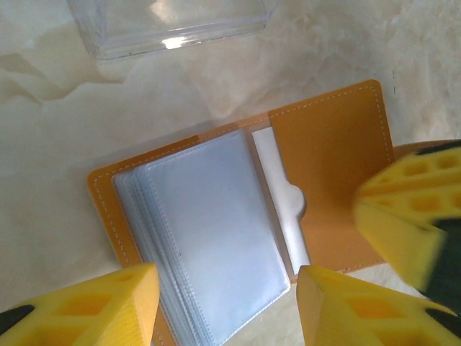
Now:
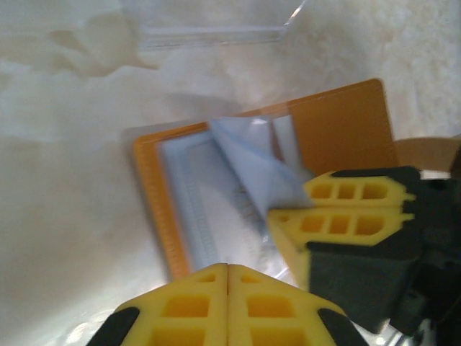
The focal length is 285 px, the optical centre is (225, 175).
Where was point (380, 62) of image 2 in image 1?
[386, 39]
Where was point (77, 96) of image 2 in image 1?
[33, 122]
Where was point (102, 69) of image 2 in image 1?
[59, 90]
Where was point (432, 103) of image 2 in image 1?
[450, 77]
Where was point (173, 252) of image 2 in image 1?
hidden
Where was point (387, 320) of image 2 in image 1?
moved
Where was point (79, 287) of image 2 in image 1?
hidden
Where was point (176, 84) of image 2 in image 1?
[144, 96]
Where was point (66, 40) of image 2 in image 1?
[15, 63]
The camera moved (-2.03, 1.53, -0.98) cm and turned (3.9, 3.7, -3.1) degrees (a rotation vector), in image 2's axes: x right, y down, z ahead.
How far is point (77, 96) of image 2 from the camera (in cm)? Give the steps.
In image 1: (33, 122)
Lens distortion: small
With the camera's turn undone = (33, 122) rotated by (-3.9, -3.7, 3.1) degrees = (10, 129)
Parallax in x = 10 − 77 = -67 px
Pixels from centre = 10 − 225 = -215 px
Depth = (focal length × move right − pixels from centre × move ahead) / parallax = (285 × (-2.03) − (-215) × (-0.98)) / (-67) = (-578.55 − 210.7) / (-67) = -789.25 / (-67) = 11.8 cm
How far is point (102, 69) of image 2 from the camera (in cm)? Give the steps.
In image 1: (59, 90)
Lens distortion: small
With the camera's turn undone = (59, 90) rotated by (-3.9, -3.7, 3.1) degrees = (41, 98)
Parallax in x = 41 − 102 = -61 px
Pixels from centre = 41 − 225 = -184 px
Depth = (focal length × move right − pixels from centre × move ahead) / parallax = (285 × (-2.03) − (-184) × (-0.98)) / (-61) = (-578.55 − 180.32) / (-61) = -758.87 / (-61) = 12.4 cm
